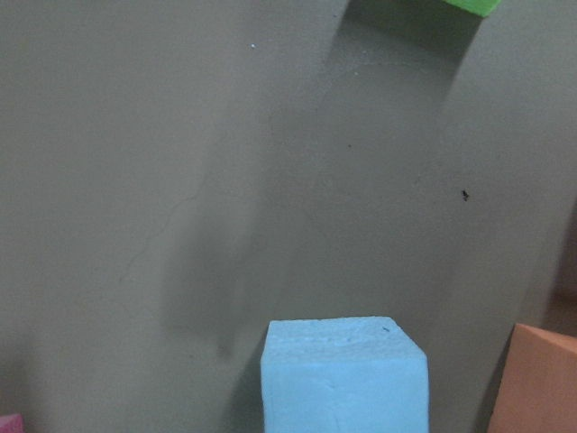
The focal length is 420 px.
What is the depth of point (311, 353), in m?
0.149
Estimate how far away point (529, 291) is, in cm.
20.2
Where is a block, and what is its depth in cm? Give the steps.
Position in the image: (349, 374)
Endpoints: (261, 374), (427, 374)
Size in pixels = 427 − 261 = 166 px
Physical size ≈ 5.5 cm
Depth = focal length × physical size ÷ size in pixels = 420 × 5.5 ÷ 166 = 13.9 cm
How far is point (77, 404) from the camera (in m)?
0.200
